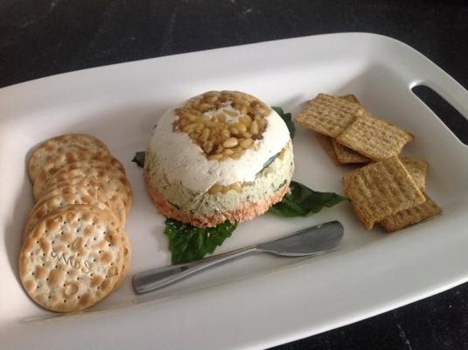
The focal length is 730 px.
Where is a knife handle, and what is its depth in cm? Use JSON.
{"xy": [181, 270], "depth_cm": 45.2}
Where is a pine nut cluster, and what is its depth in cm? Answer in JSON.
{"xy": [223, 122], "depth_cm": 47.3}
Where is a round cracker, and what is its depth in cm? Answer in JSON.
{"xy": [72, 259], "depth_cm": 42.7}
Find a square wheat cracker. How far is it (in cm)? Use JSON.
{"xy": [380, 191], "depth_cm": 48.3}
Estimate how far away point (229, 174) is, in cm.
45.8
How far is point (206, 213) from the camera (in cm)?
47.5
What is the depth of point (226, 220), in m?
0.482
